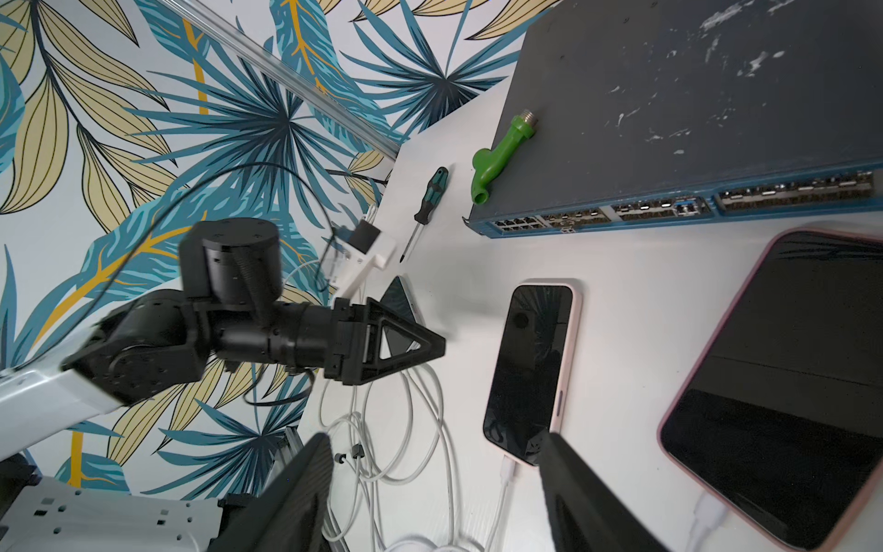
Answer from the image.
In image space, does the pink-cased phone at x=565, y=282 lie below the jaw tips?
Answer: no
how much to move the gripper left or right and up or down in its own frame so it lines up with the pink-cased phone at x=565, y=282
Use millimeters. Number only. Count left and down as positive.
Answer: -126, 56
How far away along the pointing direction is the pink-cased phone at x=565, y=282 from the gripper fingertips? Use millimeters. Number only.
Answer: 205
